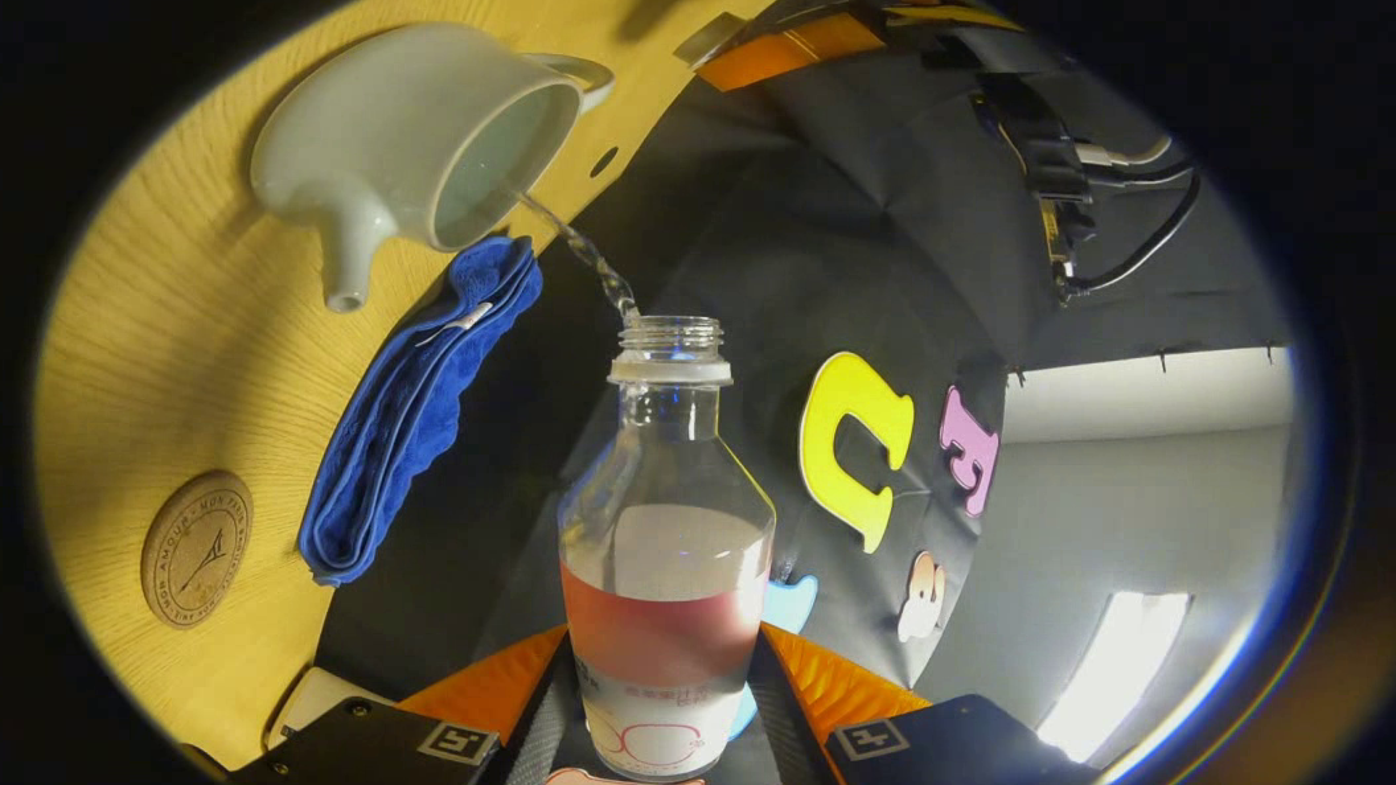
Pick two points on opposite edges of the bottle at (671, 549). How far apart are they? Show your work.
Physical size ≈ 5.0 cm
Edges: (561, 549), (771, 549)
Apparent size = 771 - 561 = 210 px
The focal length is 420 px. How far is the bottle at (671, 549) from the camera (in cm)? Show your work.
Distance from the camera = focal length · physical size / apparent size = 420 · 5.0 / 210 = 10.0 cm
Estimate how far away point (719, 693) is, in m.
0.10
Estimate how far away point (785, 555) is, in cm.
62.3
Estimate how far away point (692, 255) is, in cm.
51.8
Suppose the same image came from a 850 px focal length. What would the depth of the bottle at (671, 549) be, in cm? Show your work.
Distance from the camera = focal length · physical size / apparent size = 850 · 5.0 / 210 = 20.2 cm
